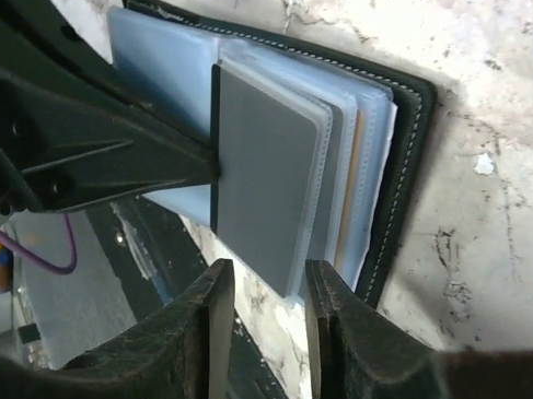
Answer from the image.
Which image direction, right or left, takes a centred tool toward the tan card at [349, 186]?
Right
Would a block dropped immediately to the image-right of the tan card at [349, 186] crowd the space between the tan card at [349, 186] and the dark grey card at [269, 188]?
No
